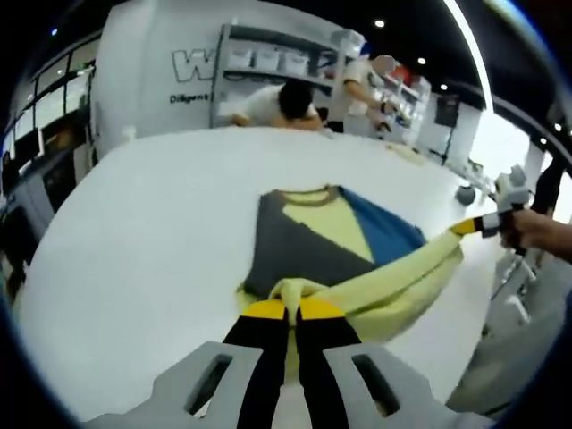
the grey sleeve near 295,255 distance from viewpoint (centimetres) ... 25
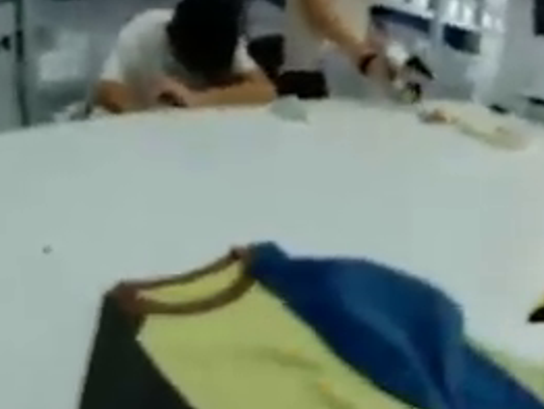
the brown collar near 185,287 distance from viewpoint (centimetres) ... 39
